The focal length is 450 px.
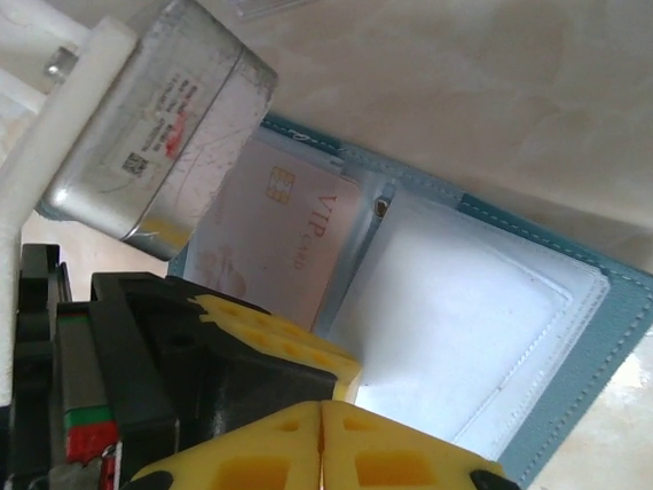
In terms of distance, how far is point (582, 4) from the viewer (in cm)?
11.5

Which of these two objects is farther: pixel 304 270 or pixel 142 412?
pixel 304 270

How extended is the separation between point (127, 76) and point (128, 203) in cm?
2.2

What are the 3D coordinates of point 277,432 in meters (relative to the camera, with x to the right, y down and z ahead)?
(-0.008, 0.032, 0.075)

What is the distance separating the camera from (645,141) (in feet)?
0.387

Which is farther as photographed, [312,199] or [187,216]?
[312,199]

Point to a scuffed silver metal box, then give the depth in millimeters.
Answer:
[159, 121], 81 millimeters

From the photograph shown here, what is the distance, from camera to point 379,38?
0.137 m

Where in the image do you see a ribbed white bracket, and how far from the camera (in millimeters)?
[16,213], 72 millimeters

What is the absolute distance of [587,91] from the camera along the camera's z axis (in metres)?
0.120

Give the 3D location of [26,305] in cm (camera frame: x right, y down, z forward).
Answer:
(-7.2, 1.5, 10.6)

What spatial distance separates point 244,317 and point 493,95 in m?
0.097

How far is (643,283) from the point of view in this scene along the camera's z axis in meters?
0.121

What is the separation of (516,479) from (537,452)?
0.040 feet

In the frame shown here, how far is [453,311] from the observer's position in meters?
0.141

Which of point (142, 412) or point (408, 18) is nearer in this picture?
point (142, 412)

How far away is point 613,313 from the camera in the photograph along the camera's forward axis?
12.3 centimetres

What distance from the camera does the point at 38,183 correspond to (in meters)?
0.073

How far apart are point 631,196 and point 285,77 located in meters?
0.110
